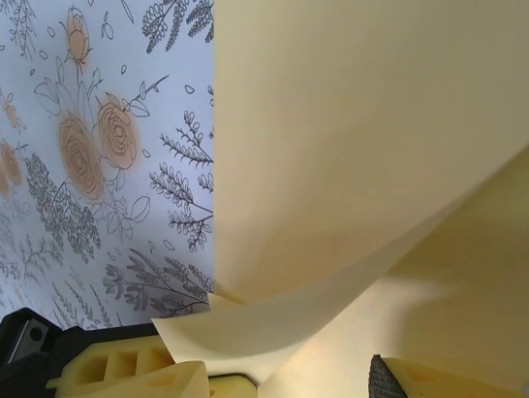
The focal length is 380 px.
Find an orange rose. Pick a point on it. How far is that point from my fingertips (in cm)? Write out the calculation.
Where the fingertips would meet: at (291, 377), depth ≈ 9.3 cm
Orange rose: at (80, 155), depth ≈ 17.7 cm
Ahead = object depth - fingertip depth = 17.7 - 9.3 = 8.4 cm
Right of the fingertips ≈ -9.8 cm
Down from the fingertips ≈ -7.2 cm
Total distance = sqrt(ahead^2 + right^2 + down^2) = sqrt(8.4^2 + (-9.8)^2 + (-7.2)^2) = 14.8 cm
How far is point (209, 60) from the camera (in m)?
0.106
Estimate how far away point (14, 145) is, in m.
0.230
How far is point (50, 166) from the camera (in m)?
0.204
